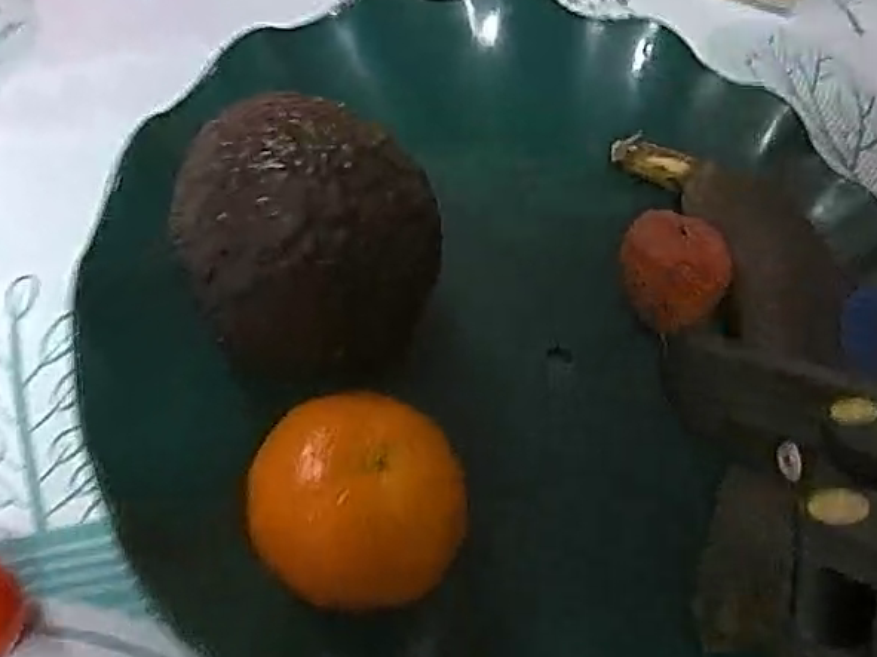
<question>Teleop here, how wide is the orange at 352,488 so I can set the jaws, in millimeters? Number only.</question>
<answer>42</answer>
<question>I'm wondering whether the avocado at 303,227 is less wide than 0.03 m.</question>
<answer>no</answer>
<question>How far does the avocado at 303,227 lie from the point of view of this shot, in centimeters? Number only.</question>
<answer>17.9</answer>
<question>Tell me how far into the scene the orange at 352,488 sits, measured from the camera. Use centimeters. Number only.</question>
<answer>17.1</answer>
